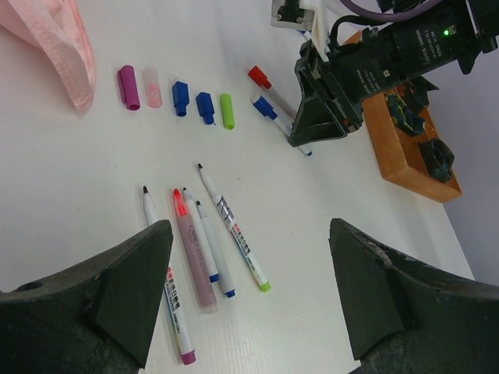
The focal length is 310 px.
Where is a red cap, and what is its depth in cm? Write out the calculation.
Location: (255, 73)
Edge pixels: (251, 69), (269, 87)
Apparent span = √((269 - 251)² + (87 - 69)²) = 25 px
True span ≈ 3.4 cm
Depth = focal length × true span / apparent span = 310 × 3.4 / 25 = 42.2 cm
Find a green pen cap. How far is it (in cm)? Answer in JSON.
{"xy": [226, 100], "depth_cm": 34.3}
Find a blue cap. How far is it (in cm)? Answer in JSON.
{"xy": [203, 99], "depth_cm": 31.9}
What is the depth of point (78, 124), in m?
0.233
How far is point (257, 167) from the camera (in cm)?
34.6
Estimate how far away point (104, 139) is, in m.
0.243
